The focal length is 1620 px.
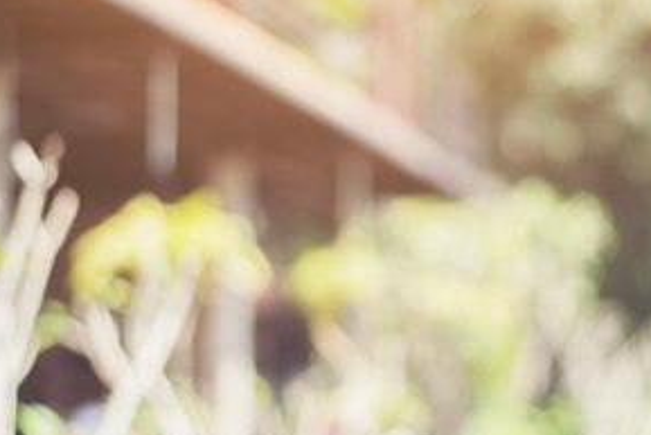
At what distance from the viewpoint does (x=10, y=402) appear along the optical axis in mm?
4794

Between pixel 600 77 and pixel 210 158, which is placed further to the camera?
pixel 600 77

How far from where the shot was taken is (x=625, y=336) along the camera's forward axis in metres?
20.5

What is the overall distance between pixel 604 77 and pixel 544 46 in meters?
1.02

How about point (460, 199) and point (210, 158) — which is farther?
point (460, 199)

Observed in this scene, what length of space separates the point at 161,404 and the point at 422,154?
1366 cm

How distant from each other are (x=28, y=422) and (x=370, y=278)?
8760 mm

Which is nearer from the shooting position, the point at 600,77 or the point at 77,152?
the point at 77,152

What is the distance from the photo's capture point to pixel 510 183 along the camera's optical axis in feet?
74.5

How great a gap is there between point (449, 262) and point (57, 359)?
12.8 feet

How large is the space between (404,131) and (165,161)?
22.9 feet

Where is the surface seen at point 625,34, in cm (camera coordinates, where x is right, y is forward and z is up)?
(414, 2218, 252)

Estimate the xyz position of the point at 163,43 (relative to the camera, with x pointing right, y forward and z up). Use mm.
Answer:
(-1003, 10128, 1076)

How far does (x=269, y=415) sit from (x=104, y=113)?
7880 mm

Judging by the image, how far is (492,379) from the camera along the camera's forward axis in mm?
14619

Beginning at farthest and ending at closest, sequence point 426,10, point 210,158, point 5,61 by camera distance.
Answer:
point 426,10, point 210,158, point 5,61

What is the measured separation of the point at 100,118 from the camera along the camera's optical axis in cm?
1427

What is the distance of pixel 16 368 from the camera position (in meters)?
4.07

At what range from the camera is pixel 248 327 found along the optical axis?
14828mm

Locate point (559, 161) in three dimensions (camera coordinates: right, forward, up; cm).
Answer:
(324, 2233, 78)

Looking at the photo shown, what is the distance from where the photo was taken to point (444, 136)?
19.9 meters

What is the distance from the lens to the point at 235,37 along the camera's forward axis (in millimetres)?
11200

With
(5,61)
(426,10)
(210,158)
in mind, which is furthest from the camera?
(426,10)
